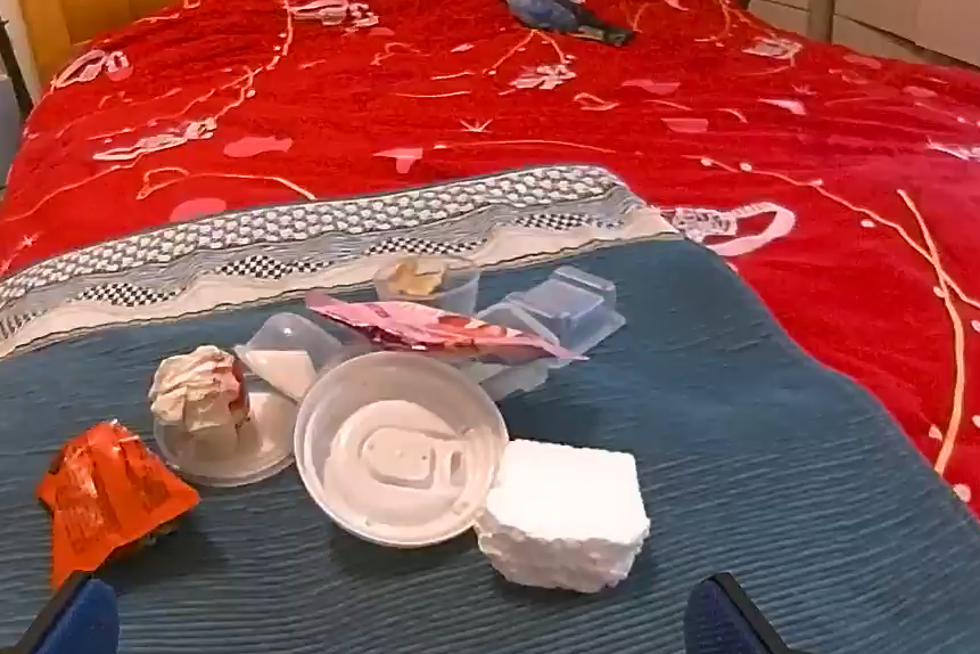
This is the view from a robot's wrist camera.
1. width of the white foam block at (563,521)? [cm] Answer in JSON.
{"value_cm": 6.4}
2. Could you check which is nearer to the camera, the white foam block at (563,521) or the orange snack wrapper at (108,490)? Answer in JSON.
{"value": "white foam block"}
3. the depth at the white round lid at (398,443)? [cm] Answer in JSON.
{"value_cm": 31.9}
